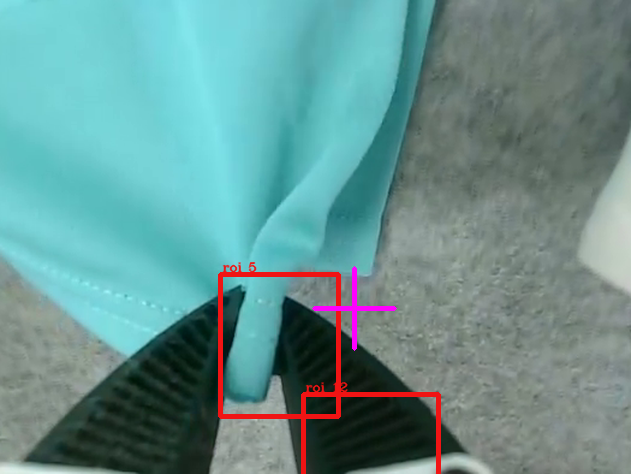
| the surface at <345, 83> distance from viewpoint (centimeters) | 12.3 |
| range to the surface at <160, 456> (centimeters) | 8.2 |
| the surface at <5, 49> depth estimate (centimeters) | 12.1 |
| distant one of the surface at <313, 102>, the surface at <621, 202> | surface at <313, 102> |
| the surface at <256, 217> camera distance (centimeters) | 13.8 |
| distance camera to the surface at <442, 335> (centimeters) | 17.3 |
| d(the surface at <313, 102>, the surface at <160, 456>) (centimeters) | 8.1 |
